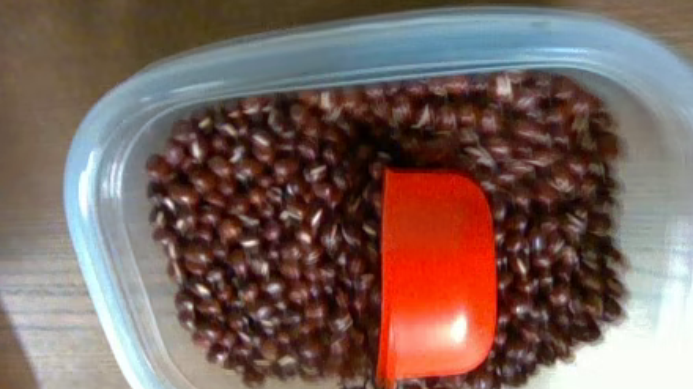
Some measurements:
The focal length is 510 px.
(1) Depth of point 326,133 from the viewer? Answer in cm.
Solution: Somewhere near 13.9 centimetres.
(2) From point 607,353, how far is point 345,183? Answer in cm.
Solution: Looks like 13.9 centimetres.
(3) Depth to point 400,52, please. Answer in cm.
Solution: Roughly 11.0 centimetres from the viewpoint.
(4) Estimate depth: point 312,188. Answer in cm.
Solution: Estimated at 14.2 centimetres.
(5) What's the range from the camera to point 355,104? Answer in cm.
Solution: 13.5 centimetres or so.
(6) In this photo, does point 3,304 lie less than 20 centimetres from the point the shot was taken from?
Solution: No
